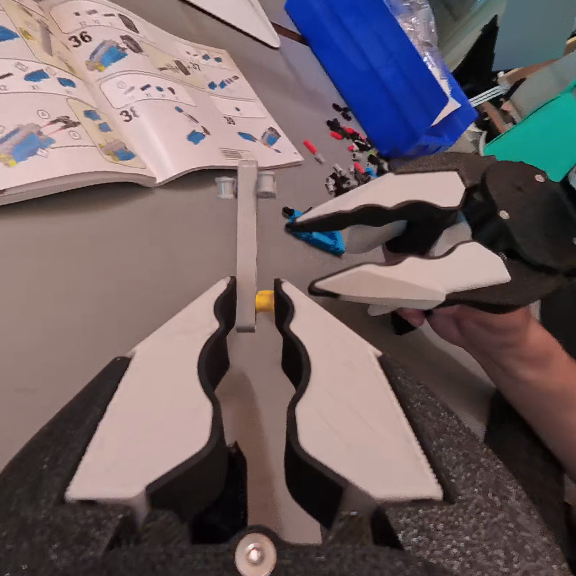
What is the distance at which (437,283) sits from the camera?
0.185 meters

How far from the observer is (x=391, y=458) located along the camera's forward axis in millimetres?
69

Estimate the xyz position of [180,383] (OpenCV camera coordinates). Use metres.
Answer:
(-0.025, 0.023, 0.083)

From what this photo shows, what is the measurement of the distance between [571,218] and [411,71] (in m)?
0.352

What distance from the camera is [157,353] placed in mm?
91

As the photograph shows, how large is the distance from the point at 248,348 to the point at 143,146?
0.442 ft

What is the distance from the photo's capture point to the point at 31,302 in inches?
5.45

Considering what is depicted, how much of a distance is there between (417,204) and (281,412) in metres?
0.135

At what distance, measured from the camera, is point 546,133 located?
1271mm

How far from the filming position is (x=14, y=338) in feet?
0.420

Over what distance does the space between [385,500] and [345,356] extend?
0.038 metres

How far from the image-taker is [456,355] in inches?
15.68

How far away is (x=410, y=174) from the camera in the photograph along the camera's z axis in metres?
0.214

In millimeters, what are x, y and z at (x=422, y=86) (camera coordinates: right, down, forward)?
(163, -243, 490)

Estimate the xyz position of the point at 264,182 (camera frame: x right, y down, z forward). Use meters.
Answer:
(-0.010, -0.041, 0.150)

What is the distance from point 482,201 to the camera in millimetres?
218

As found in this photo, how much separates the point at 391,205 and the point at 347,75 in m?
0.421
